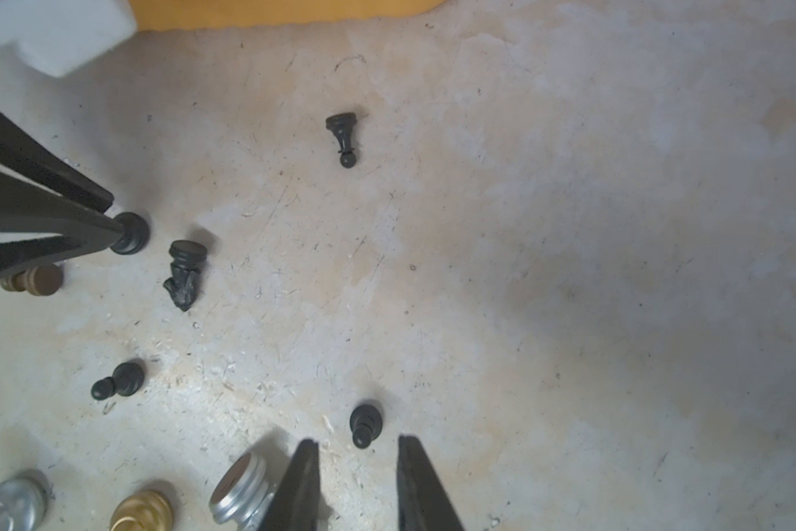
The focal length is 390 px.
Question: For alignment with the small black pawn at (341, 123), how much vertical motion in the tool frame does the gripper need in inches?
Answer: 1.6 inches up

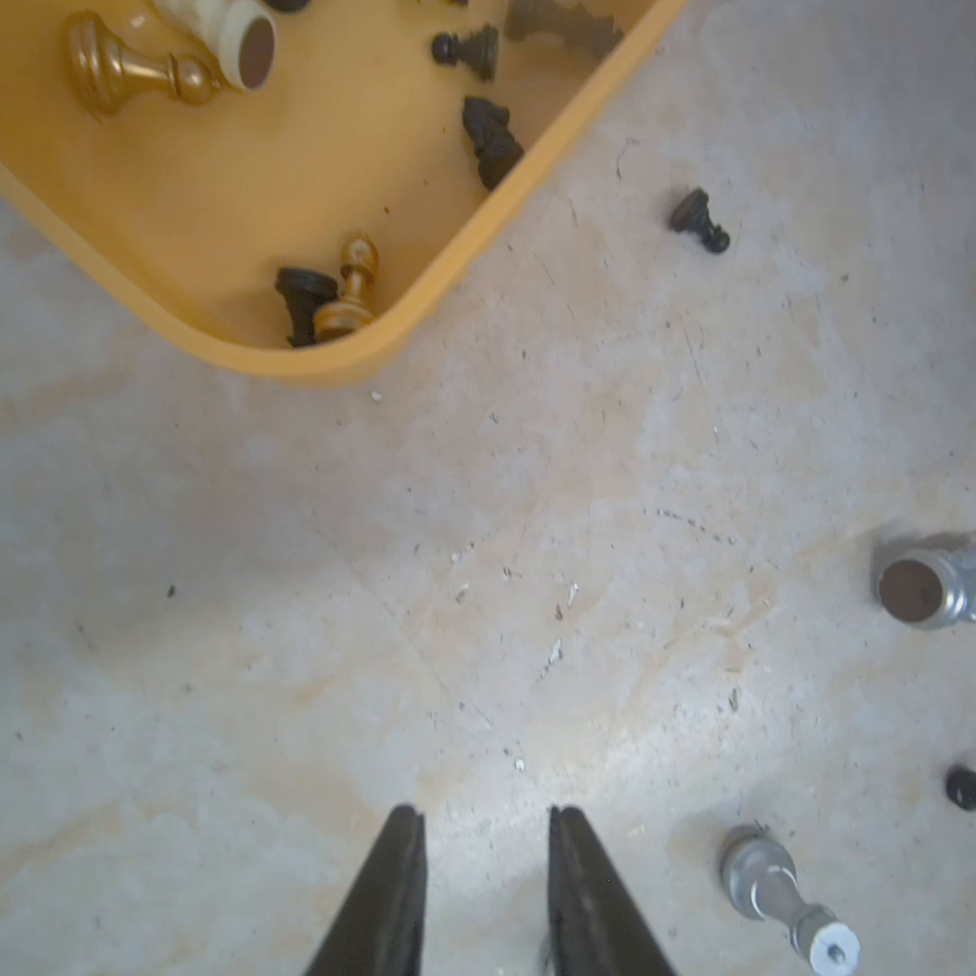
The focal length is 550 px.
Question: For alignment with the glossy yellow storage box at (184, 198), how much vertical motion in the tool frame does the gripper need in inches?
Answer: 3.6 inches up

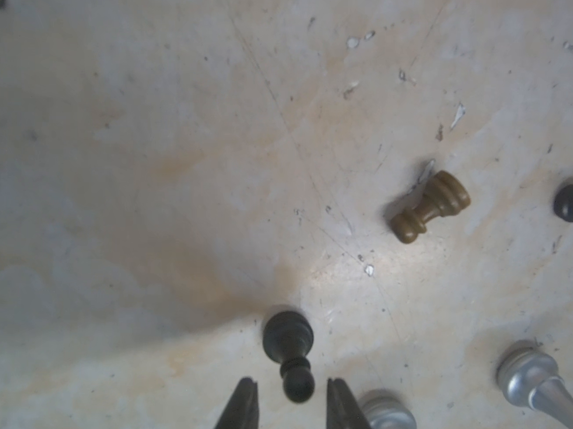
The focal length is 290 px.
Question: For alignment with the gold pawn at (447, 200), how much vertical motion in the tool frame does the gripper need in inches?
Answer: 1.8 inches up

